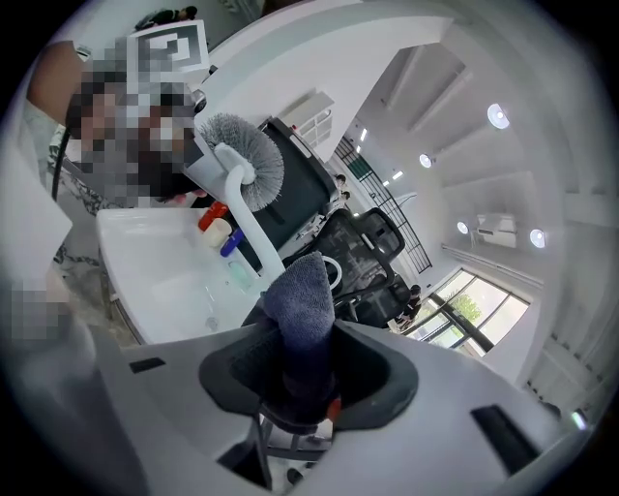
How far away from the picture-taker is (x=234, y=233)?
0.529 meters

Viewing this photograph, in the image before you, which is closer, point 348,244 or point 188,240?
point 188,240

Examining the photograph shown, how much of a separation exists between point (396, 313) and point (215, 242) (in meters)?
1.637

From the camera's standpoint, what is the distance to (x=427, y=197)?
4522 millimetres

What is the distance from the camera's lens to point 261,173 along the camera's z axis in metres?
0.132

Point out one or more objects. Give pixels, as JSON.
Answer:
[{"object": "cloth", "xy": [300, 300]}, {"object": "brush handle", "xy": [253, 232]}]

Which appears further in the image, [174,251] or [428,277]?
[428,277]

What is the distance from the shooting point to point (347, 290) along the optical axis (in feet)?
2.848

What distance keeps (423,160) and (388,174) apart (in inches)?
55.10

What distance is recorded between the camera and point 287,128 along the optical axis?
52.9 centimetres

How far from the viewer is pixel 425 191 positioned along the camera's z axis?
4.473 meters

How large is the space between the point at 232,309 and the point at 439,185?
21.978 ft

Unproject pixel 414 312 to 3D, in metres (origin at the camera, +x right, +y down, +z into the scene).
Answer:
(1.903, 1.164, 2.242)

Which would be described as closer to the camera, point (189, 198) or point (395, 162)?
point (189, 198)

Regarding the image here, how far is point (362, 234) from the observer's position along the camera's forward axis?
2.402 feet

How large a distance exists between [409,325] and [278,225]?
5.861 m

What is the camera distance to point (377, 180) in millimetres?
4901

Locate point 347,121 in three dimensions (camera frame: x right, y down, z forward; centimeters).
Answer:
(73.7, -253.1, 233.3)
